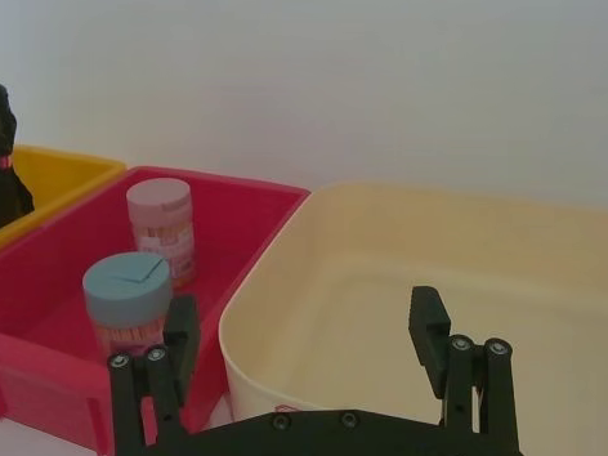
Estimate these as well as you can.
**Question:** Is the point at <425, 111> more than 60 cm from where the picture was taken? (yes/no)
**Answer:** No

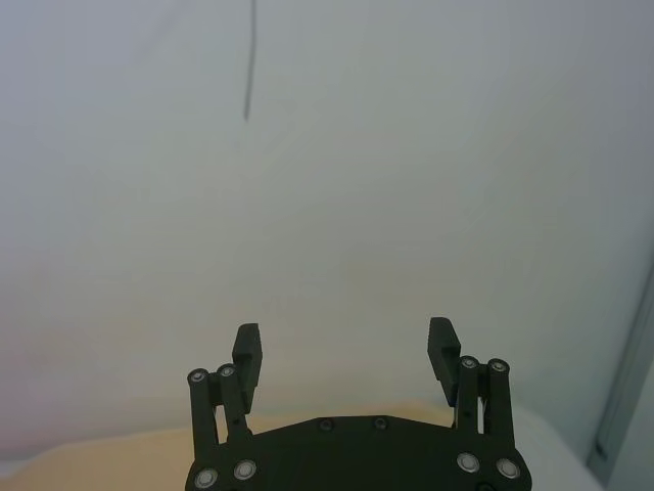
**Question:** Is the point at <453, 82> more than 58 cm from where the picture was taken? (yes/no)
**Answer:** No

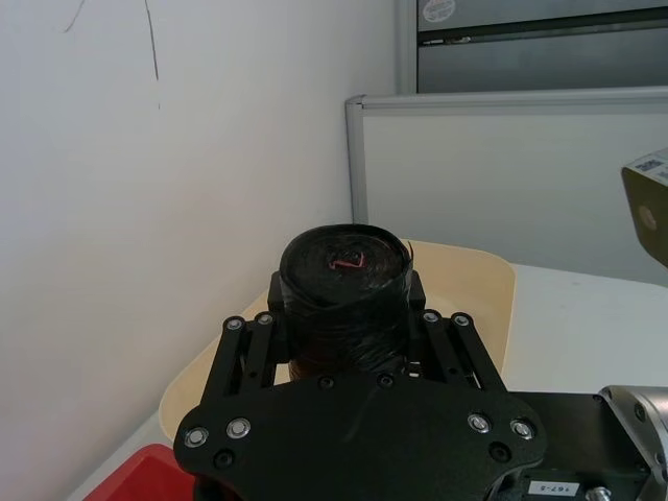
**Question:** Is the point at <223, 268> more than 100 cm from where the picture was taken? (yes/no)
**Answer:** No

